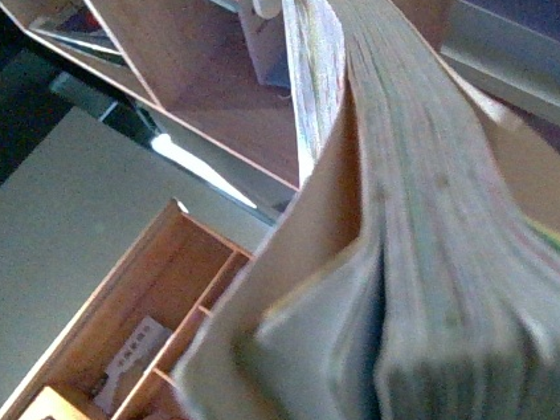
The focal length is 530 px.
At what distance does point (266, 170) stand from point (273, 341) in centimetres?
66.2

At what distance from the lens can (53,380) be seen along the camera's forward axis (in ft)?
3.610

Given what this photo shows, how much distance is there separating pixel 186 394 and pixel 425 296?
0.091 feet

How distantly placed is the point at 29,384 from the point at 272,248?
3.758ft

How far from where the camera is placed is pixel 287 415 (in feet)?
0.204

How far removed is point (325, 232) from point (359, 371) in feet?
0.066

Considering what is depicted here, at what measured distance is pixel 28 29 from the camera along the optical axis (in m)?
0.791

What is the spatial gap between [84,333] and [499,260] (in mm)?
1180

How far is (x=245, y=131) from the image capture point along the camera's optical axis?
2.399 ft

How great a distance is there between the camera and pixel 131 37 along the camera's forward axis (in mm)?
627

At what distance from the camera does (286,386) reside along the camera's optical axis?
6.0 centimetres

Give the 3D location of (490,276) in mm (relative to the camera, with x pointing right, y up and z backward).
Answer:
(23, -7, -56)

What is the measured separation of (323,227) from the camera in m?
0.070

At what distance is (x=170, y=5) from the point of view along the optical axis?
0.645m

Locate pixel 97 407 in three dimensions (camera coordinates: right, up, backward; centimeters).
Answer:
(-36.9, -40.1, -110.3)

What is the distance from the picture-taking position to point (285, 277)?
66 millimetres

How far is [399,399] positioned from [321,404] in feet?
0.033

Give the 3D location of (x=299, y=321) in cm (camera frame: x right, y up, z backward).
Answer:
(0.2, -1.2, -5.8)
